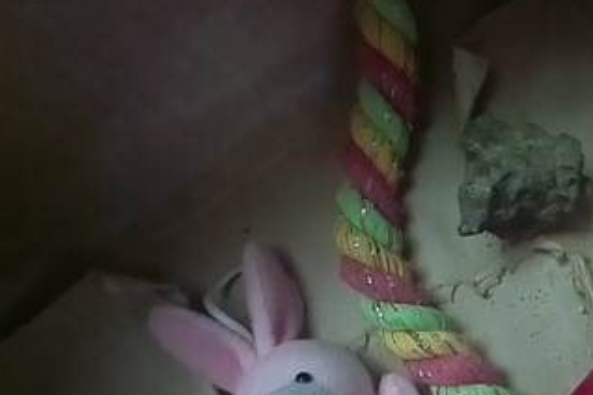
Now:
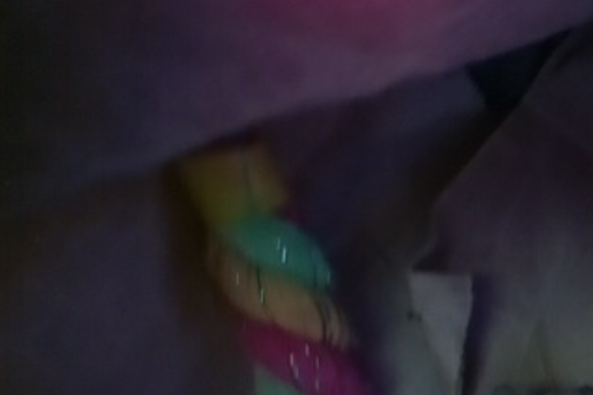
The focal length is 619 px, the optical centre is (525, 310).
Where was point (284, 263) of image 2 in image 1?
[396, 21]
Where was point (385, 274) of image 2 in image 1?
[446, 54]
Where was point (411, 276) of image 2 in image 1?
[455, 49]
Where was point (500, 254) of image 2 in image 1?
[515, 62]
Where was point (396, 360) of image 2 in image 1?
[438, 104]
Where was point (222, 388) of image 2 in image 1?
[337, 94]
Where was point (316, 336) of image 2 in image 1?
[400, 67]
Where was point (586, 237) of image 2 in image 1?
[568, 66]
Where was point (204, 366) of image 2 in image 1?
[331, 77]
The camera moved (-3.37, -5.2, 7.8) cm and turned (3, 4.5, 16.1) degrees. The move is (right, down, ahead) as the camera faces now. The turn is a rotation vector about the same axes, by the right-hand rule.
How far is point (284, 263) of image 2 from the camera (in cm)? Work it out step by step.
Same point in image 1: (396, 21)
Lens distortion: small
With the camera's turn undone = (396, 21) rotated by (-3, -4.5, -16.1) degrees = (277, 106)
Shift in y = 106 − 263 = -157 px
Pixels from centre = 106 − 310 = -204 px
Depth = (focal length × move down − pixels from centre × move ahead) / shift = (619 × (-5.2) − (-204) × 7.8) / (-157) = (-3218.8 − (-1591.2)) / (-157) = -1627.6 / (-157) = 10.4 cm
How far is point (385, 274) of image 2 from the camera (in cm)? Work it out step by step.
Same point in image 1: (446, 54)
Lens distortion: small
With the camera's turn undone = (446, 54) rotated by (-3, -4.5, -16.1) degrees = (335, 125)
Shift in y = 125 − 274 = -149 px
Pixels from centre = 125 − 310 = -185 px
Depth = (focal length × move down − pixels from centre × move ahead) / shift = (619 × (-5.2) − (-185) × 7.8) / (-149) = (-3218.8 − (-1443)) / (-149) = -1775.8 / (-149) = 11.9 cm
